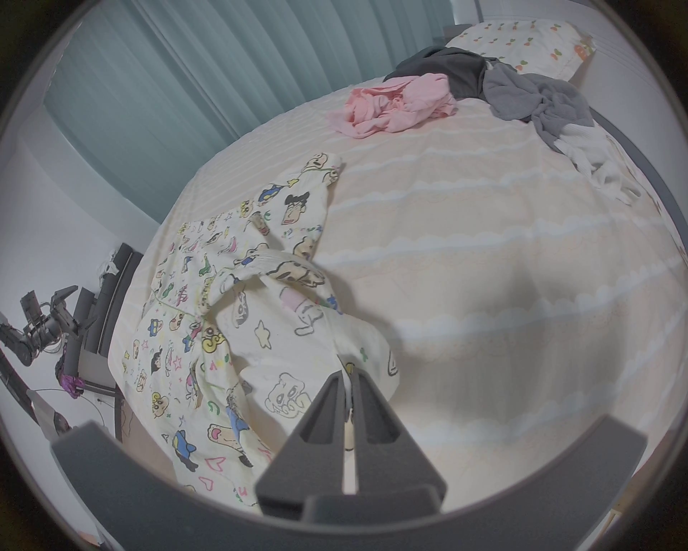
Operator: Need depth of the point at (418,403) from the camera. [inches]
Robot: 4.3 inches
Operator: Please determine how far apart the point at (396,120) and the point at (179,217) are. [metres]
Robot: 0.816 metres
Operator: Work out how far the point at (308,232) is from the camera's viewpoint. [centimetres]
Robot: 21.7 centimetres
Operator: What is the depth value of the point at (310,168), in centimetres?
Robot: 26.1 centimetres
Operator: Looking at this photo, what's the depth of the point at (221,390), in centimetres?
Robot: 14.5 centimetres
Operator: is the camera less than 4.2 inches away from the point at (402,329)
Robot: No
